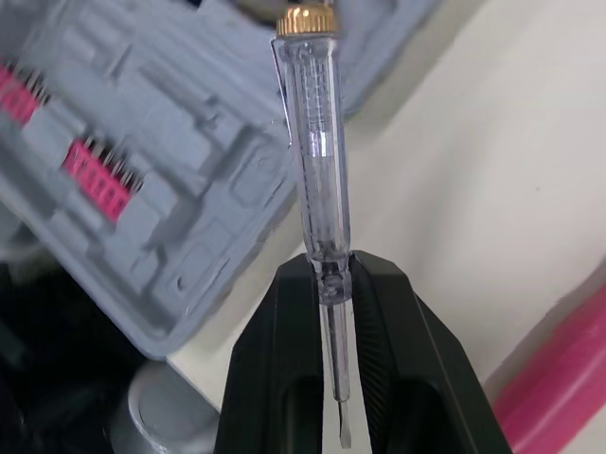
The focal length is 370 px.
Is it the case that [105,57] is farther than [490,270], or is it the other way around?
[105,57]

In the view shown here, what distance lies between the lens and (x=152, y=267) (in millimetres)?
177

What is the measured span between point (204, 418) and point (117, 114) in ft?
0.68

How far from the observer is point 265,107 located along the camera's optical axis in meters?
0.14

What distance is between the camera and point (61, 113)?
0.19 metres

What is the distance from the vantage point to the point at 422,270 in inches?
5.79

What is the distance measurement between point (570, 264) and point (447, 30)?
97 millimetres

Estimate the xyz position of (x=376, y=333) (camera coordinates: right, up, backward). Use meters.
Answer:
(0.013, -0.019, -0.066)

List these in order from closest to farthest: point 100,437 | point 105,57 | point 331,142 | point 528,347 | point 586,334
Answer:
point 331,142 < point 586,334 < point 528,347 < point 105,57 < point 100,437

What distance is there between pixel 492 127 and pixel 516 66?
0.02 m

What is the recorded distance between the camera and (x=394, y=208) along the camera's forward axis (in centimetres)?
14.9

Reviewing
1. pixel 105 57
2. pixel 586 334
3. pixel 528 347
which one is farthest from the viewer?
pixel 105 57

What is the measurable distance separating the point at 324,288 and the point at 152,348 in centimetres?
10.7

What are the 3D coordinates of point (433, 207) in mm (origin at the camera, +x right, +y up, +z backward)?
(51, 8, -145)

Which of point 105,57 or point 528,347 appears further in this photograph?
point 105,57

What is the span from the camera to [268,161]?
159mm

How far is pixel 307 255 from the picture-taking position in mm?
91

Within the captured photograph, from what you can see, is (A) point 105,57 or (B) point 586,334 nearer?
(B) point 586,334

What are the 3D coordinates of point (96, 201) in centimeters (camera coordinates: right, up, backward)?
(-9.9, 1.3, -17.6)

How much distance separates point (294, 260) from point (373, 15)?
107 millimetres

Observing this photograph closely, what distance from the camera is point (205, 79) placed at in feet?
0.50

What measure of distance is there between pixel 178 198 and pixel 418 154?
102 millimetres

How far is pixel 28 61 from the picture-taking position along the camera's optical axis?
20.6cm
